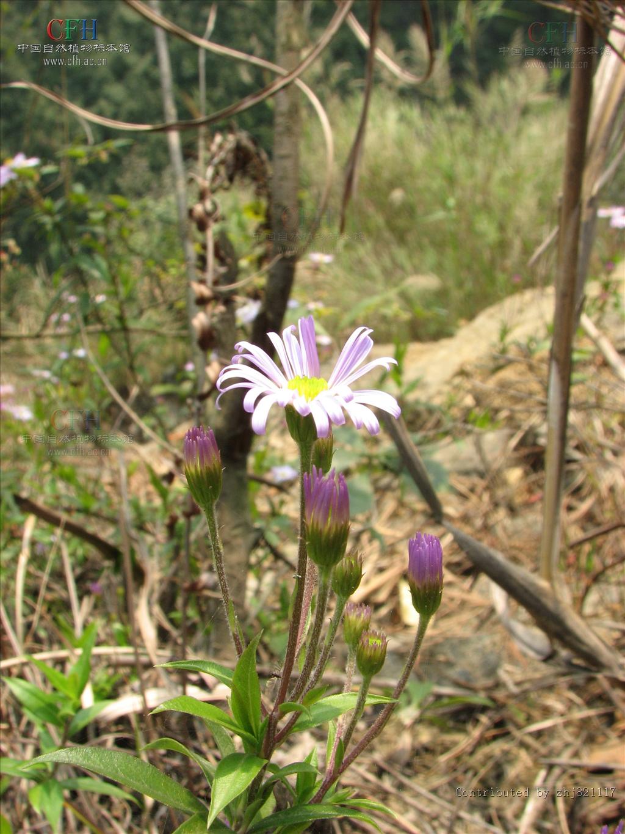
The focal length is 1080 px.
How far would I have to move to get from the plant stem at pixel (298,603) to the unopened bud at pixel (326,517) in a straight line (cm)? Just the number. -> 2.2
Depth estimate for the small green bud at pixel (348,575), please. Report lengths in cm. Just the number. -> 24.8
How far away does the plant stem at pixel (298,603) sit from the point where this was shot (cm)? Just the number. -> 23.7
Can you estimate how far the purple aster flower at pixel (308,381) is from the small green bud at pixel (348,575) (cm)? Just the number. -> 4.5
What's the depth of the unopened bud at pixel (326,517) in this frame (cm)? Just the number. -> 22.9
Let me know the depth of the green leaf at pixel (128,774). Report lengths in cm. Just the number. -> 24.1
depth of the point at (427,585)
Report lengths in cm. Just the number. -> 24.4
